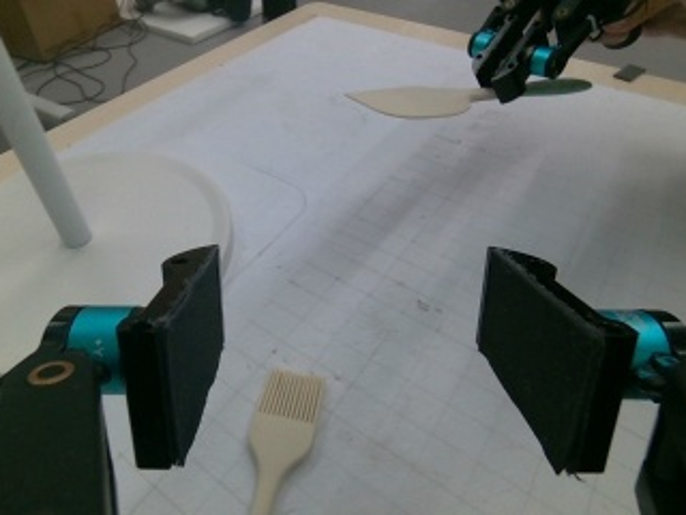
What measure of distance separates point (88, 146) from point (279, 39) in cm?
28.9

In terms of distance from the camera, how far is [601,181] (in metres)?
0.39

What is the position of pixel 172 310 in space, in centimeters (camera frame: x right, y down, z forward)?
(-2.8, 0.9, 7.4)

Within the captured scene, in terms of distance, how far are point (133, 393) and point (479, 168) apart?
369mm

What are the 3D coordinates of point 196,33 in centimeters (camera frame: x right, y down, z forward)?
(-69.4, -105.7, 213.4)

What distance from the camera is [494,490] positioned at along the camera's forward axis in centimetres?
21.9

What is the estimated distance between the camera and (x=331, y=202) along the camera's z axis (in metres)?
0.36

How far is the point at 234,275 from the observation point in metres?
0.30

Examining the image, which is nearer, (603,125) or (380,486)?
(380,486)

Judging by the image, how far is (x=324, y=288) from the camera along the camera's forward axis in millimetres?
297

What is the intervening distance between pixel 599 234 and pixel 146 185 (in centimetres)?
33.5

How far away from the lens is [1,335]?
24.6 cm

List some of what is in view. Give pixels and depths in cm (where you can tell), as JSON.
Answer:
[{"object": "spatula", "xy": [414, 101]}, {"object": "brush", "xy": [281, 428], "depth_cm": 22.6}]

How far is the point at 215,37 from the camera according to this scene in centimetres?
217.0

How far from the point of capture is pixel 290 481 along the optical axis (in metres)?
0.21

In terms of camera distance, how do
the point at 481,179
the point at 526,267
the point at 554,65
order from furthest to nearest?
the point at 481,179 > the point at 554,65 > the point at 526,267
